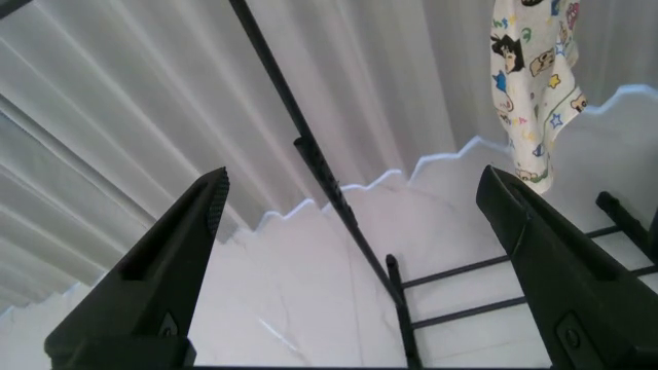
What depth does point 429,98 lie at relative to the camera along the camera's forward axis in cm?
123.7

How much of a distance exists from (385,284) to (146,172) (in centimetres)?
101.1

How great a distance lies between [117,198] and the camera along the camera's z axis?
1374mm

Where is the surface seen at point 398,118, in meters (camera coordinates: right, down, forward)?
(0.275, -0.275, 1.284)

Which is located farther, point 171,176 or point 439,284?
point 171,176

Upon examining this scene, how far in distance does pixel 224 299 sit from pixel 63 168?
0.810 metres

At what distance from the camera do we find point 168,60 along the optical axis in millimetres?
1059

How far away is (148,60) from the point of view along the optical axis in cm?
105.6

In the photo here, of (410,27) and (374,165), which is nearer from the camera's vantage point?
(410,27)

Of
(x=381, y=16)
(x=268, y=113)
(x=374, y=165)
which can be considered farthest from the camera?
(x=374, y=165)

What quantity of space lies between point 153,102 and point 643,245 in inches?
61.22

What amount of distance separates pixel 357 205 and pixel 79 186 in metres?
1.133

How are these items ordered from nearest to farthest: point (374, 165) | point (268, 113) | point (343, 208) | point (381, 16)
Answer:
1. point (343, 208)
2. point (381, 16)
3. point (268, 113)
4. point (374, 165)

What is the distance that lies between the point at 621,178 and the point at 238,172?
1.363 metres

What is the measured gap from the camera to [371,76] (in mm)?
1153

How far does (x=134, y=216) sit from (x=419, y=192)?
4.040 feet

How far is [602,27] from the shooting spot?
1076mm

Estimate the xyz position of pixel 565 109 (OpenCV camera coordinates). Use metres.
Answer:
(0.404, -0.137, 0.557)

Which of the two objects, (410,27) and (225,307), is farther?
(225,307)

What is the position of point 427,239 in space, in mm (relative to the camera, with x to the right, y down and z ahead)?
(357, 180, 1190)

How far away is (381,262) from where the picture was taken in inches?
47.24

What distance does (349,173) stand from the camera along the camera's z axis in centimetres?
146.2

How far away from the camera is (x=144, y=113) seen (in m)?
1.154
